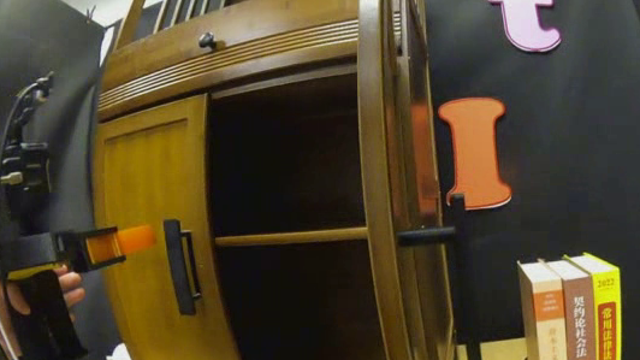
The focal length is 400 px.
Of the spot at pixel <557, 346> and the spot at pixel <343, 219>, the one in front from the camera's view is the spot at pixel <557, 346>.
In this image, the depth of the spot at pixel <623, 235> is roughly 745 mm.
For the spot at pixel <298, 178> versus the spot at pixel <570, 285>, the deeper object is the spot at pixel <298, 178>.
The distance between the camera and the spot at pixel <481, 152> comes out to 906 mm.
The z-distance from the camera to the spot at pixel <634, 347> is 688 mm.
